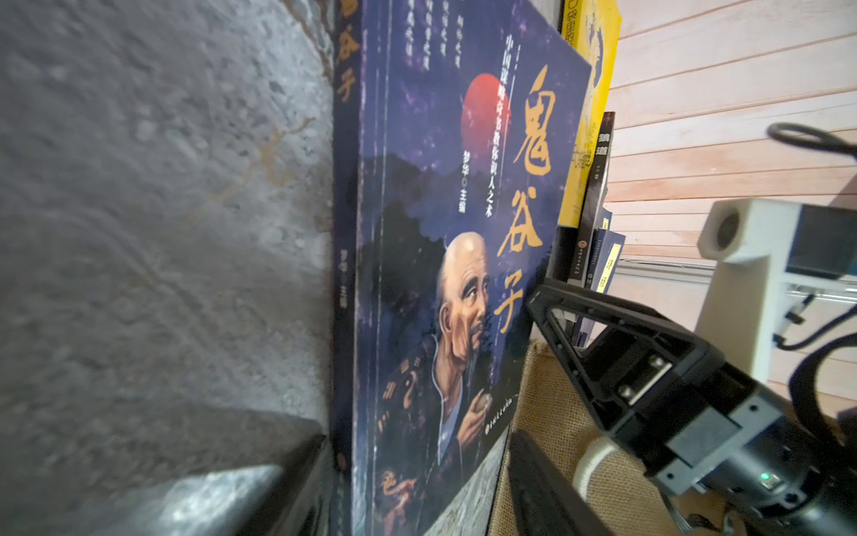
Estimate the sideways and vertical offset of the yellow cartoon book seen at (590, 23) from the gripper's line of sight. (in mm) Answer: 138 right / 148 up
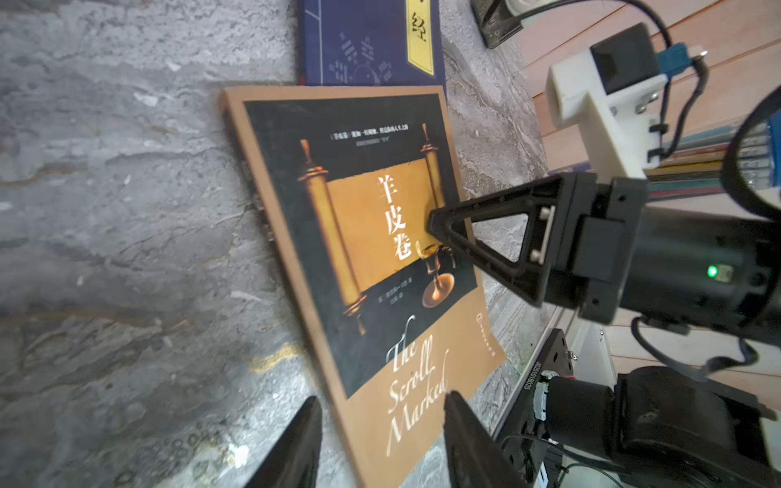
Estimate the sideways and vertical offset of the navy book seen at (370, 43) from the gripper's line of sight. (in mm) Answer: 9 left / 120 up
